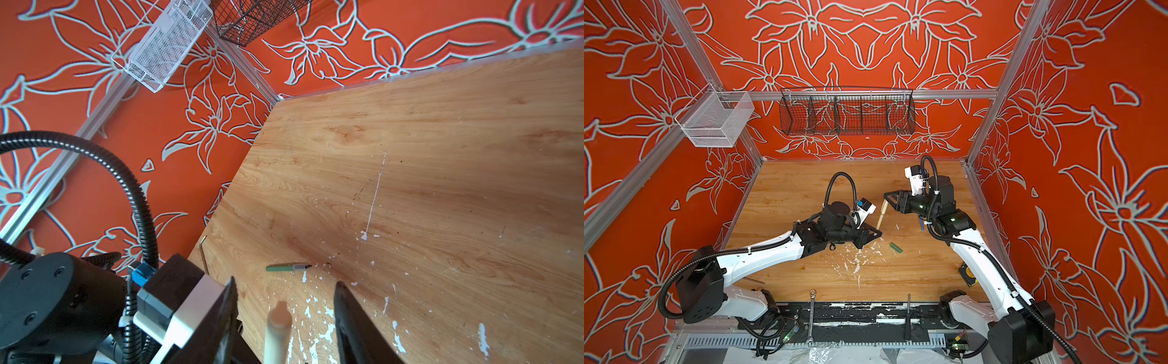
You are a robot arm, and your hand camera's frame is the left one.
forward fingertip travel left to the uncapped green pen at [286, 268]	244 mm.
